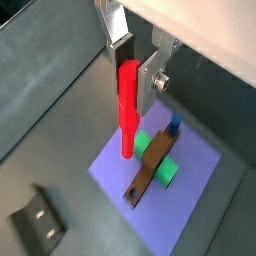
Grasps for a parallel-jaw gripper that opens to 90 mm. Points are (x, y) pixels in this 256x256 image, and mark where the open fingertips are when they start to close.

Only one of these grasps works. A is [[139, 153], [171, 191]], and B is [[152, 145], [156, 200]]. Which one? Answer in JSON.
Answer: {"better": "A", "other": "finger_hits_object"}

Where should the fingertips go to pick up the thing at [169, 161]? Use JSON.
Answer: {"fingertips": [[139, 153], [172, 189]]}

